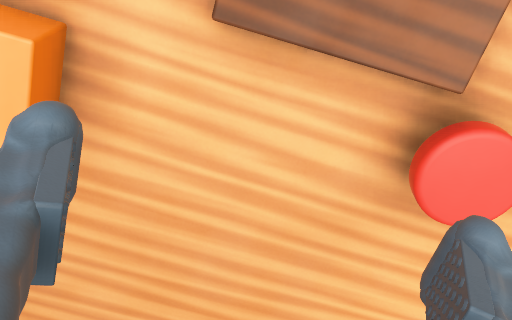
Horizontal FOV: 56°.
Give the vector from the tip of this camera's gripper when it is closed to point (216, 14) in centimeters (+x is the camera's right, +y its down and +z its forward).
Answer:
(-2.1, -8.0, 9.0)

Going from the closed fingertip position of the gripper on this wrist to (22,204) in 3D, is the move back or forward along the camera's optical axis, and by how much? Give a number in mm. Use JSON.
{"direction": "back", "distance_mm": 45}

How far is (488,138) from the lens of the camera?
22.6 cm

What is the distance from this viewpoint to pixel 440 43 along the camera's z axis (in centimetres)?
22.8

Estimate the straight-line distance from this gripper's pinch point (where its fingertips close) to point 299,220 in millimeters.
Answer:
162

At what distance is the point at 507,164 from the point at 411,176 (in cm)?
4.5

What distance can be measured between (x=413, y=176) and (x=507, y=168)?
44 mm

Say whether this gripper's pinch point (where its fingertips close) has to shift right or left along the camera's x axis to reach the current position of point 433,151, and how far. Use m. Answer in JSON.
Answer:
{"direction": "right", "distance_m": 0.084}

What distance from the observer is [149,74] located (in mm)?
255

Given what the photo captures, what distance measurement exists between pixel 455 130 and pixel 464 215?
46 millimetres

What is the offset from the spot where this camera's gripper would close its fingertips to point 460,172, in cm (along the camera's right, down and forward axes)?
(9.8, -0.6, 10.0)

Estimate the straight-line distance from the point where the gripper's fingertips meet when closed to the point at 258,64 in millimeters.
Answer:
131

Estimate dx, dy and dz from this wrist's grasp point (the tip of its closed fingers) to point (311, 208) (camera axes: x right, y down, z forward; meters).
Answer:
(0.031, 0.017, 0.154)

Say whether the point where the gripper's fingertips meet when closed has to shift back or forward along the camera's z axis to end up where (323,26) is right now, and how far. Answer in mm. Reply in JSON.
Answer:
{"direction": "forward", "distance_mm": 91}

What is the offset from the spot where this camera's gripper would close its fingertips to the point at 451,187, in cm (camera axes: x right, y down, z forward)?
(9.5, 0.2, 10.4)

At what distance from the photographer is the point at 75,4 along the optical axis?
24.0 cm

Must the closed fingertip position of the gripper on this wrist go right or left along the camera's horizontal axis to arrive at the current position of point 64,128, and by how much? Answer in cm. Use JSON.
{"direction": "left", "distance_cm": 4.8}

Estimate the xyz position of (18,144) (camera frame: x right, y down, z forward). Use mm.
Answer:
(-53, -3, 107)

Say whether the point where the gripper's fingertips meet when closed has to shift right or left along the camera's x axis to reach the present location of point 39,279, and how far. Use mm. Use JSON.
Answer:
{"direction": "left", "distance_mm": 47}

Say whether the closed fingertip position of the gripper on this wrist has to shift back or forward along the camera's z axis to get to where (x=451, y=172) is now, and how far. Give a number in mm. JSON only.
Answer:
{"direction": "forward", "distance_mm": 100}
